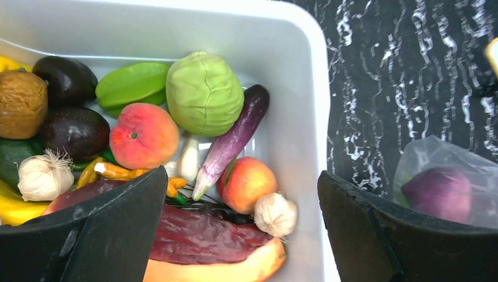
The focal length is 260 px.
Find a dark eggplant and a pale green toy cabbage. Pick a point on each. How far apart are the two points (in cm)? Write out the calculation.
Dark eggplant: at (70, 77), depth ≈ 27.4 cm
Pale green toy cabbage: at (204, 92), depth ≈ 26.1 cm
Gap across the image ≈ 15.1 cm
Depth gap = 27.4 - 26.1 = 1.3 cm
Total distance = √(gap across the image² + depth gap²) = √(15.1² + 1.3²) = 15.2 cm
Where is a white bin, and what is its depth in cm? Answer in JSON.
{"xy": [113, 33], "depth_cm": 26.2}
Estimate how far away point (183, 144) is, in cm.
33.1
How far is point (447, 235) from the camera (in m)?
0.053
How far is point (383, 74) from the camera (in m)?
0.431
